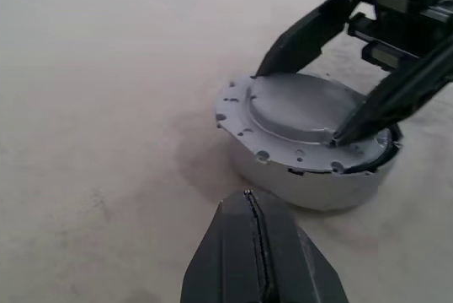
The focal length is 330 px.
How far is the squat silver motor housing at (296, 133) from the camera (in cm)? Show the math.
Actual span ≈ 10.0 cm
Endpoints: (219, 95), (384, 178)
Apparent span = sqrt((384 - 219)^2 + (178 - 95)^2) = 185 px
Depth = focal length * actual span / apparent span = 330 * 10.0 / 185 = 17.8 cm
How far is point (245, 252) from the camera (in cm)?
6.5
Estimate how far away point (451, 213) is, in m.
0.167
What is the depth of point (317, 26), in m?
0.204
